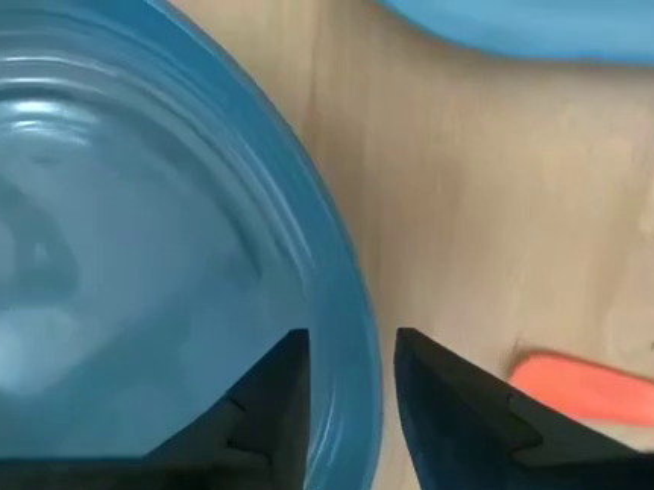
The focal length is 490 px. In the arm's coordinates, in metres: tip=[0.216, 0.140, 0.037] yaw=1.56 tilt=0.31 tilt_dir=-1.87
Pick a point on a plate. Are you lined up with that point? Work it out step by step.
Plate: pixel (53, 260)
Spot straight below the gripper: (395, 281)
Offset right in the picture ≈ -0.125 m
Offset up in the picture ≈ 0.003 m
Picture right, in the arm's axes = (cos(yaw), sin(yaw)) = (cos(1.56), sin(1.56)) = (0.011, 1.000)
Picture up, in the arm's axes = (-sin(yaw), cos(yaw)) = (-1.000, 0.011)
Move = offset right × picture right + offset up × picture up = -0.125 × (0.011, 1.000) + 0.003 × (-1.000, 0.011) = (-0.004, -0.125) m
New position = tip + move = (0.216, 0.140) + (-0.004, -0.125) = (0.212, 0.015) m
Distance to move = √((-0.004)² + (-0.125)²) = 0.125 m
Lined up (within 0.02 m)? 0.125 ≥ 0.02, so no
